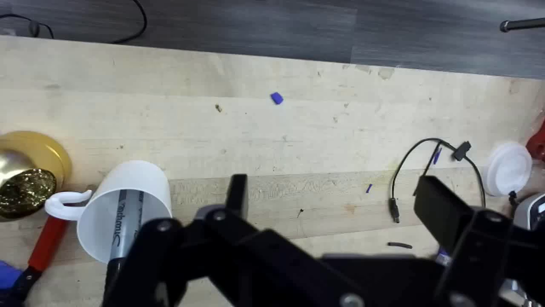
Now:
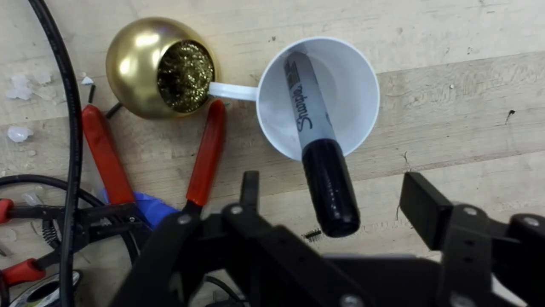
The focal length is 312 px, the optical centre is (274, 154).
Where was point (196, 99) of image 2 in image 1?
[36, 203]
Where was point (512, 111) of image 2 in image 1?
[301, 210]
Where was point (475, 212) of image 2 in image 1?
on the gripper
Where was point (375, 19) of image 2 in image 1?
[205, 141]
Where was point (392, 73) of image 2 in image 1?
[216, 179]
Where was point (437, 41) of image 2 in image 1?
[252, 160]
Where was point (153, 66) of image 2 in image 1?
out of view
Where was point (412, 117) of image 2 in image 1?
hidden
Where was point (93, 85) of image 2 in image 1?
out of view
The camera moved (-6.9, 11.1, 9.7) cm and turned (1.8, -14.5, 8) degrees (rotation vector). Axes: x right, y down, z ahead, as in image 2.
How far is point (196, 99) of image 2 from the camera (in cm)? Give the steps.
In image 1: (36, 203)
Lens distortion: small
Corrected for the turn = (36, 203) rotated by (-1.8, 14.5, -8) degrees = (149, 229)
Parallax in y = 229 − 99 = 130 px
Pixels from centre = 229 − 154 = 75 px
Depth = (focal length × move down − pixels from centre × move ahead) ÷ parallax = (312 × 11.1 − 75 × 9.7) ÷ 130 = (3463.2 − 727.5) ÷ 130 = 2735.7 ÷ 130 = 21.0 cm
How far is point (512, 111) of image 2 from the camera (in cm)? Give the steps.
In image 1: (301, 210)
Lens distortion: small
Corrected for the turn = (301, 210) rotated by (-1.8, 14.5, -8) degrees = (393, 214)
Parallax in x = 393 − 512 = -119 px
Pixels from centre = 393 − 274 = 119 px
Depth = (focal length × move right − pixels from centre × move ahead) ÷ parallax = (312 × (-6.9) − 119 × 9.7) ÷ (-119) = (-2152.8 − 1154.3) ÷ (-119) = -3307.1 ÷ (-119) = 27.8 cm
